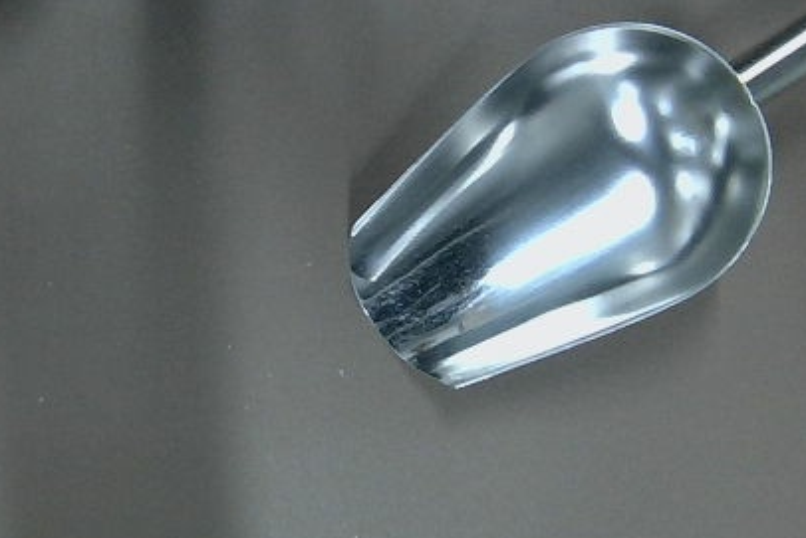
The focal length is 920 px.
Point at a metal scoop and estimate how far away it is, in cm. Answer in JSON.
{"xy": [598, 187], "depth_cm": 32.1}
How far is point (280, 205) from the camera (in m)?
0.348
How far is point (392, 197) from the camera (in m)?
0.327
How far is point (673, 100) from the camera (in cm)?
31.5
